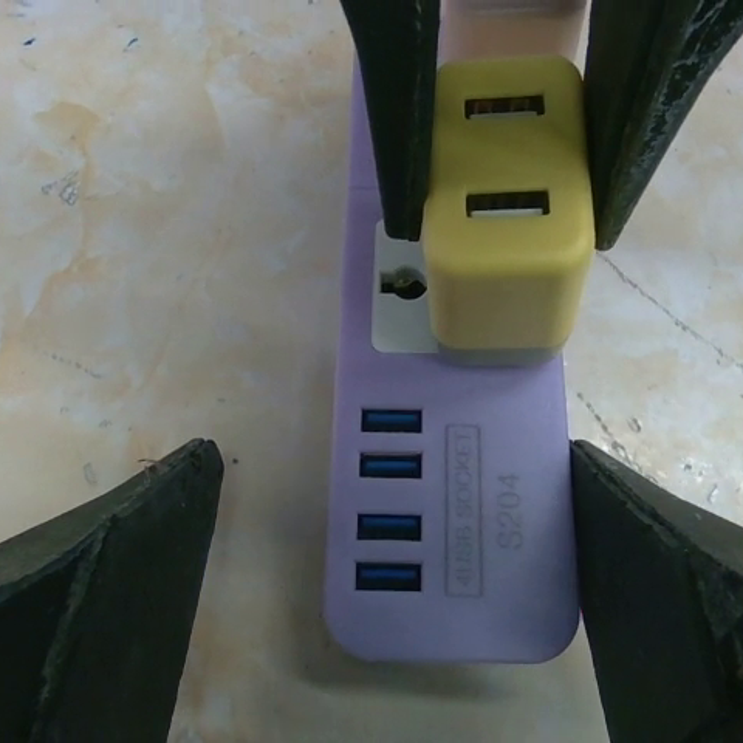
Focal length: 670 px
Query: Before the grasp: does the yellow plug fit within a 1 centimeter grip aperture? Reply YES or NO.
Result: NO.
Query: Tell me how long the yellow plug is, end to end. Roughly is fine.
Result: 5 centimeters.
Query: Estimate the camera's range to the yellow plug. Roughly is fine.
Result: 10 centimeters.
